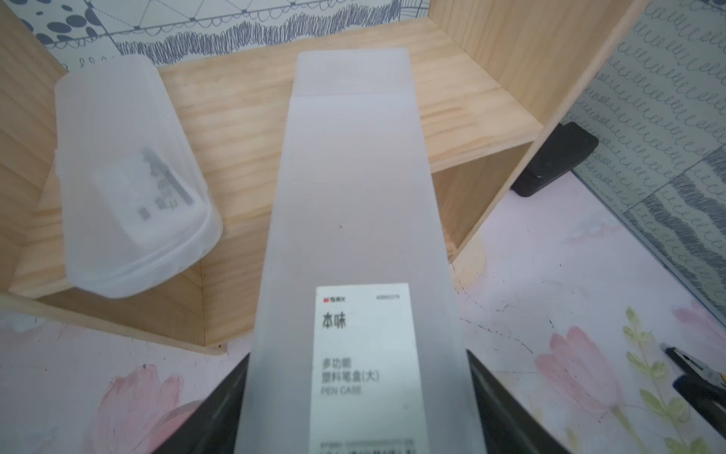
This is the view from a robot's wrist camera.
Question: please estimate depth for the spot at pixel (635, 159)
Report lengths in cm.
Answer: 50.7 cm.

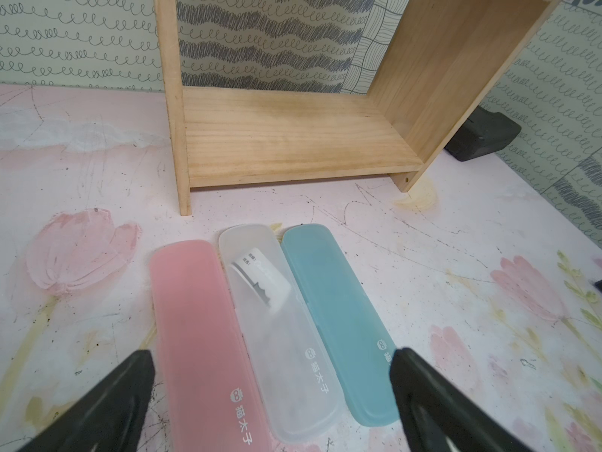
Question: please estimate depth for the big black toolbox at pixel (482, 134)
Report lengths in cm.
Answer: 57.9 cm.

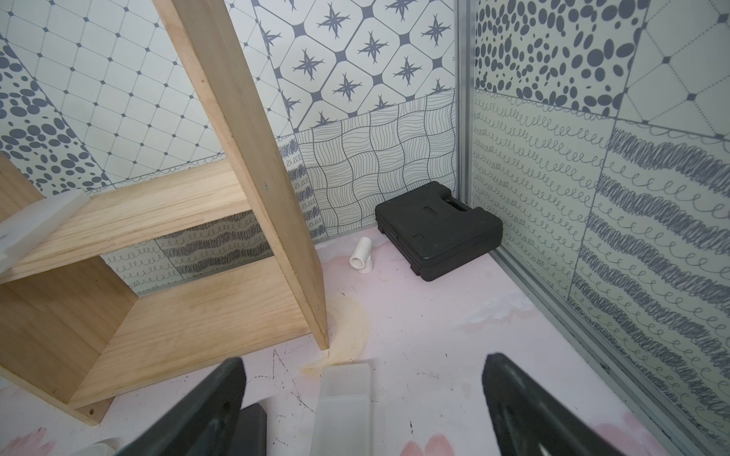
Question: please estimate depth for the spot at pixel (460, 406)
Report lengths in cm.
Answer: 33.2 cm.

